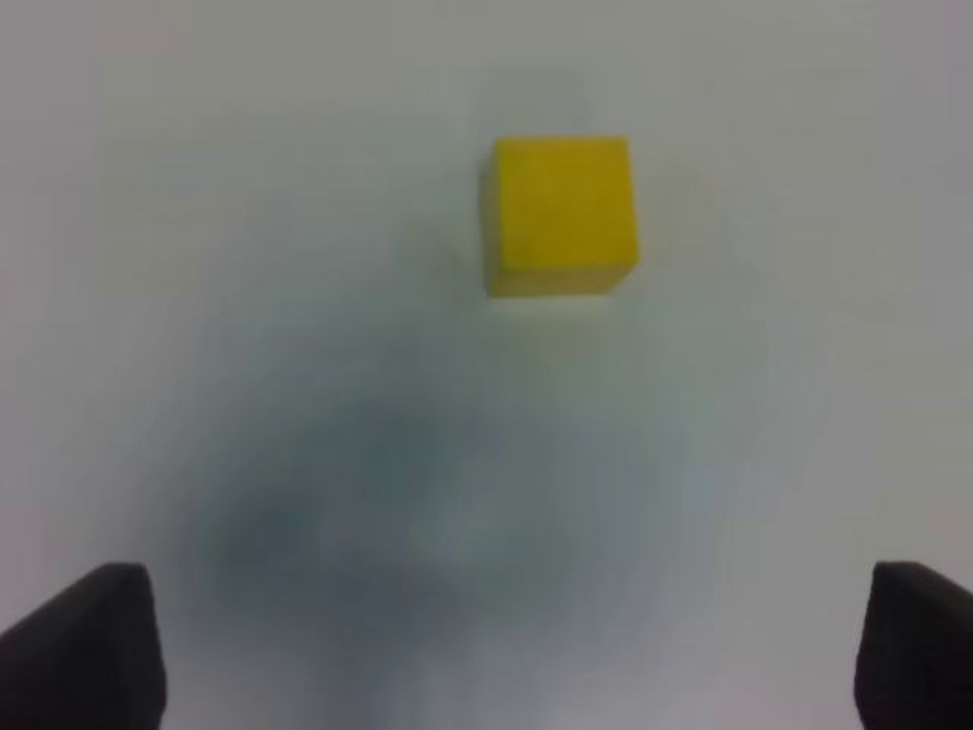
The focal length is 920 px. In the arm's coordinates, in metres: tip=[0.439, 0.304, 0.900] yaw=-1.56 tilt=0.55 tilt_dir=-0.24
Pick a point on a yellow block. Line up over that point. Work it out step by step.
Yellow block: at (558, 212)
Going straight down, the gripper lands at: (430, 537)
Error right in the image ≈ 0.032 m
Error up in the image ≈ 0.088 m
Image right, in the arm's axes = (cos(yaw), sin(yaw)) = (cos(-1.56), sin(-1.56)) = (0.011, -1.000)
Image up, in the arm's axes = (-sin(yaw), cos(yaw)) = (1.000, 0.011)
Move = error right × image right + error up × image up = 0.032 × (0.011, -1.000) + 0.088 × (1.000, 0.011) = (0.088, -0.031) m
Goal = tip + move = (0.439, 0.304) + (0.088, -0.031) = (0.527, 0.273) m
Length of the move = √(0.088² + (-0.031)²) = 0.093 m
Already lined up (within 0.02 m)? 0.093 ≥ 0.02, so no
